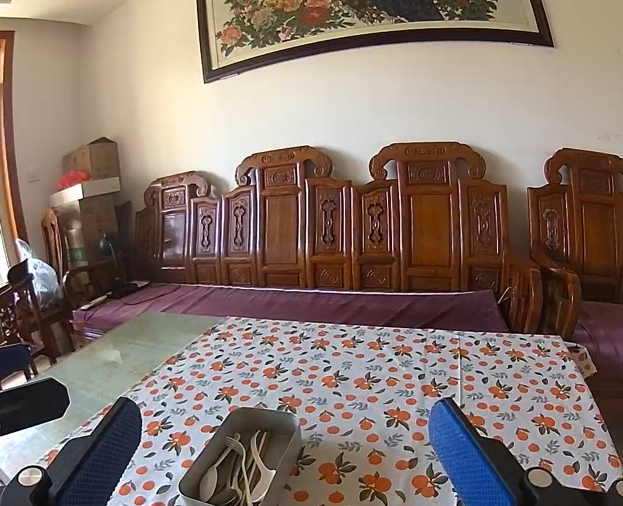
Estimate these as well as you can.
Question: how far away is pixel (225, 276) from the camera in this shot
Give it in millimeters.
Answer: 1879 millimeters or so.

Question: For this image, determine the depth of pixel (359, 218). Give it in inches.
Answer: The camera is 64 inches from pixel (359, 218).

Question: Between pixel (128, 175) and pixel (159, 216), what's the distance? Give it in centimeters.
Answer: They're about 45 centimeters apart.

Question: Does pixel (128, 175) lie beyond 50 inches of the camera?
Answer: yep

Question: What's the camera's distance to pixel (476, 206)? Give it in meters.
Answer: 1.42 meters from the camera.

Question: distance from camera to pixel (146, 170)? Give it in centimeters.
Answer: That's 212 centimeters.

